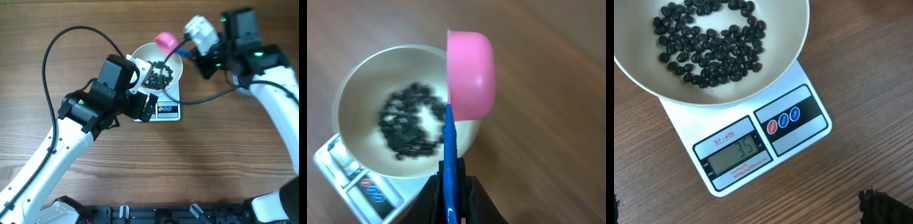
What translation, sideways and vertical only, points the jaws at the white bowl @ (632,36), in millimetres? Just the number. Positive means right and up. [-104, 26]
Please estimate how far the white bowl @ (632,36) lies ahead of the gripper tips along its pointing axis. Use millimetres. Just the number. 176
Need the left-right offset of the display @ (738,152) wrt the fingertips. Use millimetres. Just the number. Count right as positive. -7
Please find the distance between the scale @ (753,146) and the gripper's fingertips. Use millimetres. Just the number. 186
